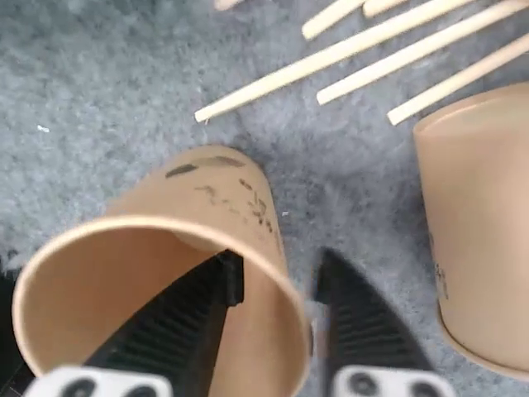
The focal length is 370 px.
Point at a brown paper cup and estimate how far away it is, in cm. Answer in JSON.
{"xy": [485, 285], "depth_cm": 12.4}
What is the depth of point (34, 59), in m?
0.149
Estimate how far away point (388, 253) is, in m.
0.186
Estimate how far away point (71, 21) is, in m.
0.143
